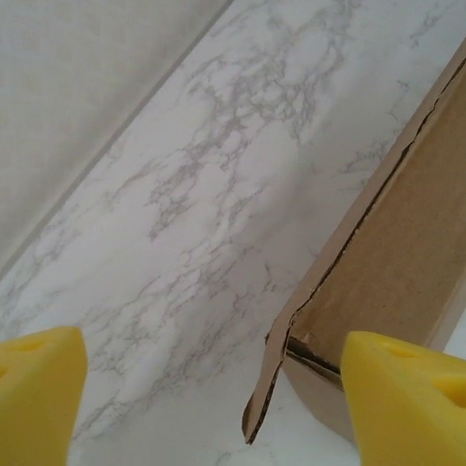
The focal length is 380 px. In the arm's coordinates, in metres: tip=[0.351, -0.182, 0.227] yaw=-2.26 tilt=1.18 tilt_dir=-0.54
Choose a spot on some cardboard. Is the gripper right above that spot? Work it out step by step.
Cardboard: pixel (397, 272)
Where the gripper would land: (321, 453)
Error right in the picture ~ 0.055 m
Error up in the picture ~ 0.044 m
Picture right, in the arm's axes = (cos(yaw), sin(yaw)) = (cos(-2.26), sin(-2.26)) = (-0.636, -0.772)
Picture up, in the arm's axes = (-sin(yaw), cos(yaw)) = (0.772, -0.636)
Move = error right * picture right + error up * picture up = 0.055 * (-0.636, -0.772) + 0.044 * (0.772, -0.636) = (-0.001, -0.070) m
Goal = tip + move = (0.351, -0.182) + (-0.001, -0.070) = (0.350, -0.252) m
Distance to move = sqrt((-0.001)**2 + (-0.070)**2) = 0.070 m
Lined up (within 0.02 m)? 0.070 >= 0.02, so no
